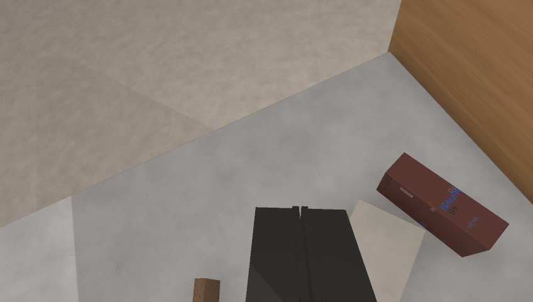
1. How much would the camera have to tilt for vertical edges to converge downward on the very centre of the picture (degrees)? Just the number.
28
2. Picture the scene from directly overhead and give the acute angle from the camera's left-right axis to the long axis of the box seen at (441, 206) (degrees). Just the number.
47
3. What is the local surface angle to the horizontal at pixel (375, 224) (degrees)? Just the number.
0
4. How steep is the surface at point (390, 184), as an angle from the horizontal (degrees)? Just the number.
90
